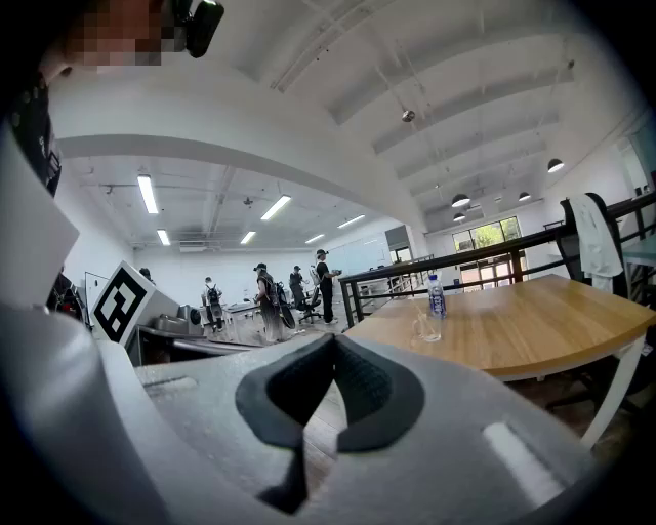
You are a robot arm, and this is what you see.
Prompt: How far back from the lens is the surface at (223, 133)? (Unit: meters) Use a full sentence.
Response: The surface at (223, 133) lies at roughly 0.97 m from the camera.

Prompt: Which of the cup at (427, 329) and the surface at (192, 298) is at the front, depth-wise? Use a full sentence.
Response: Looking at the cup at (427, 329) and the surface at (192, 298), the camera sits closer to the cup at (427, 329).

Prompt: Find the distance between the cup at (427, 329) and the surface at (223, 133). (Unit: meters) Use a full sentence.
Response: The cup at (427, 329) and the surface at (223, 133) sit about 1.93 m from each other.

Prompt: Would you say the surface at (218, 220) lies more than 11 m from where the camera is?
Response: No

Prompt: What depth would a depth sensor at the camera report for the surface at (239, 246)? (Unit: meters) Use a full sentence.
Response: The camera is separated from the surface at (239, 246) by 5.72 m.

